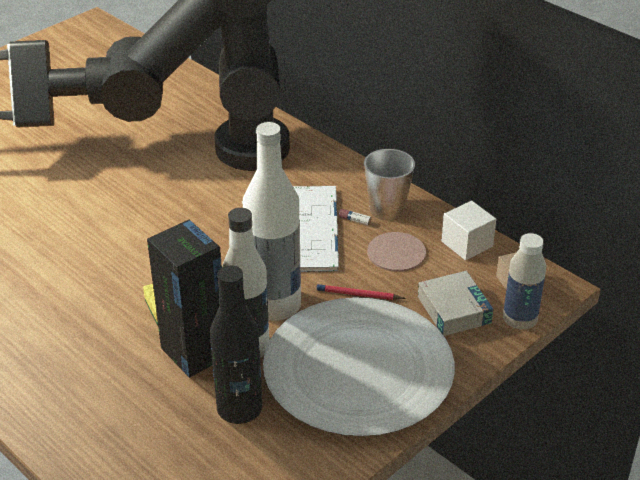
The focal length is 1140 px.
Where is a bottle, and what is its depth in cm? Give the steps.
Position in the image: (525, 284)
Endpoints: (508, 278), (543, 284)
Span in the image = √((543 − 508)² + (284 − 278)²) = 36 px
Physical span ≈ 4.8 cm
Depth = focal length × physical span ÷ span in the image = 1140 × 4.8 ÷ 36 = 152.0 cm
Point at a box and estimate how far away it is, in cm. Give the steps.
Position in the image: (455, 303)
Endpoints: (426, 310), (483, 295)
Span in the image = √((483 − 426)² + (310 − 295)²) = 59 px
Physical span ≈ 8.3 cm
Depth = focal length × physical span ÷ span in the image = 1140 × 8.3 ÷ 59 = 160.4 cm
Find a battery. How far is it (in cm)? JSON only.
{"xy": [355, 217], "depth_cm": 177.2}
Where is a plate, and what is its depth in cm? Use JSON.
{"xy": [358, 366], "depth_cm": 153.4}
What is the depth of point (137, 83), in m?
1.769
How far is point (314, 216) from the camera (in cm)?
177.7
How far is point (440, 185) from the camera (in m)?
2.183
